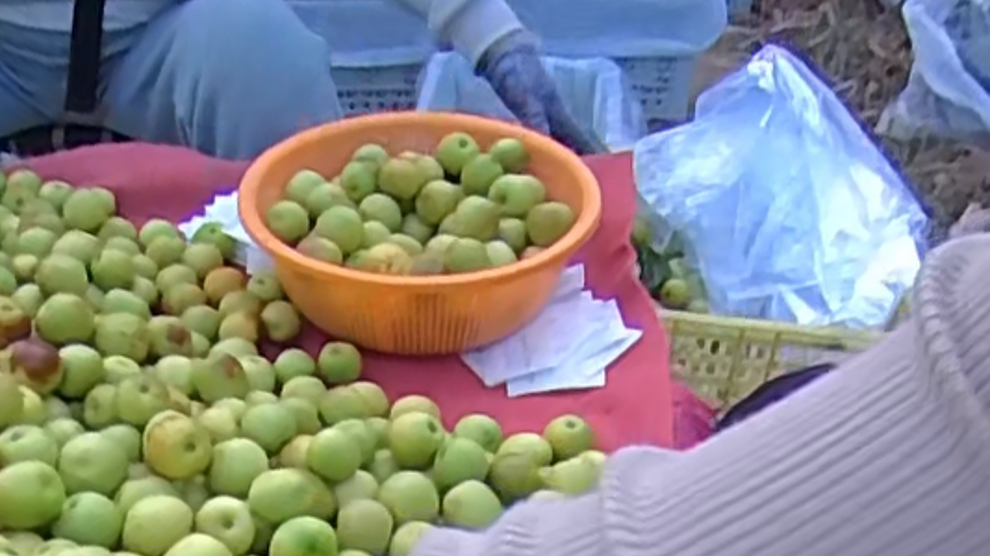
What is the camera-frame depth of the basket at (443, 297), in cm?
82.9
